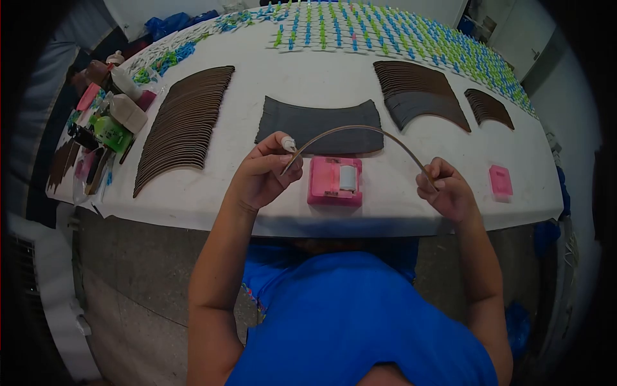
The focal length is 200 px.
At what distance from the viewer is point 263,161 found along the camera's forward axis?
0.27 m

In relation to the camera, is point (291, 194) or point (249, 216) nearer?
point (249, 216)

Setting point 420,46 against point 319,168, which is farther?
point 420,46

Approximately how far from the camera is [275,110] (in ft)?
1.57

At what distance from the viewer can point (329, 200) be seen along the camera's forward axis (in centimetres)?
39.3

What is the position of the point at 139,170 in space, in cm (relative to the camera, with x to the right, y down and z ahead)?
(-54.0, -7.9, 45.7)

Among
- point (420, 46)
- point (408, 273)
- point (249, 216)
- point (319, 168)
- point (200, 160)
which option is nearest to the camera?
point (249, 216)

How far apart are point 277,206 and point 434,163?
318mm

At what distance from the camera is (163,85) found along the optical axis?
574mm

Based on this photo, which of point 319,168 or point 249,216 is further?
point 319,168

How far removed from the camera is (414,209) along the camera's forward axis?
0.40 meters

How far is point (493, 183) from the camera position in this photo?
1.298ft

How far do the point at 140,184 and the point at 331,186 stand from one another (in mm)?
565

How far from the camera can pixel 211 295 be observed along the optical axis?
26.6 cm

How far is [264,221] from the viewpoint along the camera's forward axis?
0.44 meters

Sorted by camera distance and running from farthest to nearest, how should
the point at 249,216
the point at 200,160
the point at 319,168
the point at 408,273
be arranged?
the point at 408,273, the point at 200,160, the point at 319,168, the point at 249,216

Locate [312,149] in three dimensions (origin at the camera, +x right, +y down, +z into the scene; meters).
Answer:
(0.012, -0.104, 0.444)

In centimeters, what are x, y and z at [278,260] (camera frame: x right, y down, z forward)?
(-8.4, 18.8, 54.2)

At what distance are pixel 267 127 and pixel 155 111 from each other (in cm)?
50.2

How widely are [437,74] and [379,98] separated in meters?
0.34

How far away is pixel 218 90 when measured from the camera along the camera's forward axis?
1.683 ft

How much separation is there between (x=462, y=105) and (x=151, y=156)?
1038 mm

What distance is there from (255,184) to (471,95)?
823mm
